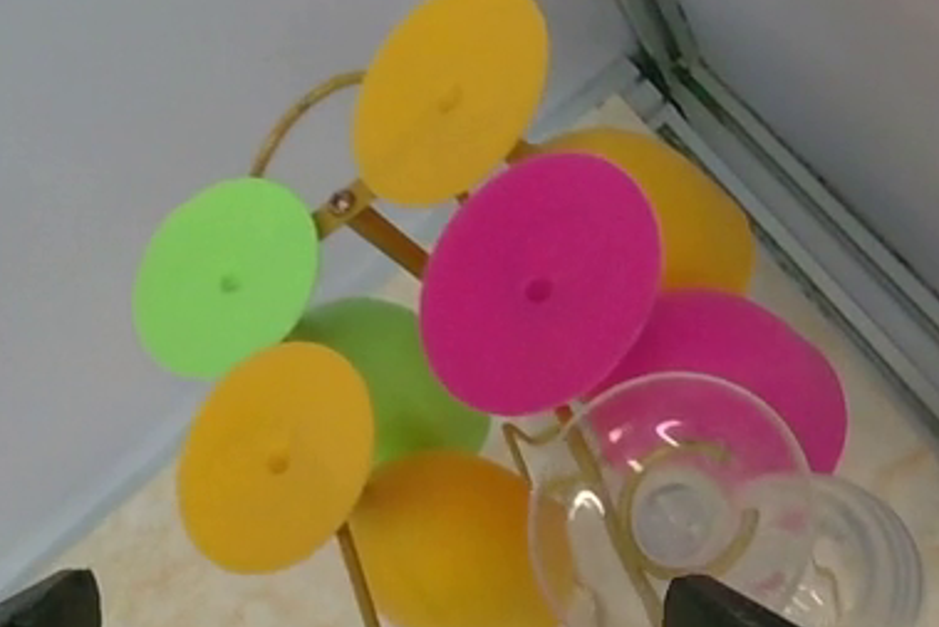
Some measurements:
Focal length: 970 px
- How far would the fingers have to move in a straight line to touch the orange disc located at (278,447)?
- 0.158 meters
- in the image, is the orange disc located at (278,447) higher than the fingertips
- yes
